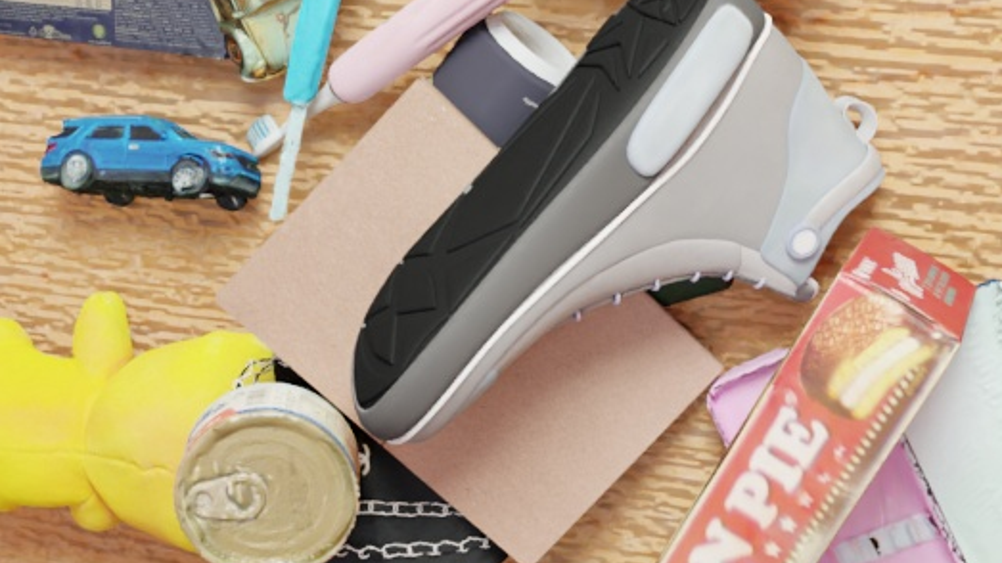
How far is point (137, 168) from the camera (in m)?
0.897
